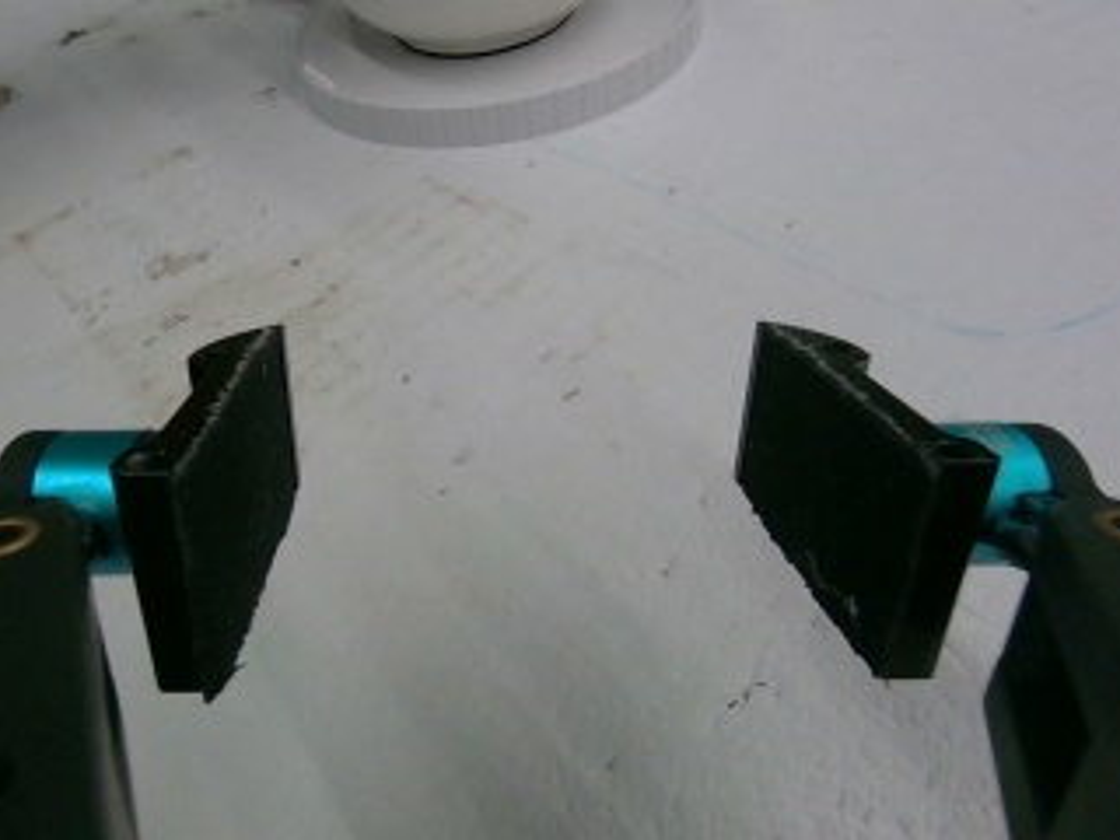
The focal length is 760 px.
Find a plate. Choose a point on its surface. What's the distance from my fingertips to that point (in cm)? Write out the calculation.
Where the fingertips would meet: at (517, 463), depth ≈ 11.2 cm
Plate: at (505, 82), depth ≈ 27.2 cm
Ahead = object depth - fingertip depth = 27.2 - 11.2 = 16.0 cm
Right of the fingertips ≈ 0.9 cm
Down from the fingertips ≈ -12.7 cm
Straight-line distance = √(ahead² + right² + down²) = √(16.0² + 0.9² + (-12.7)²) = 20.4 cm
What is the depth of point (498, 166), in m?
0.262
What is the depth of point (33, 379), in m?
0.229
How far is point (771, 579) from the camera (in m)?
0.150
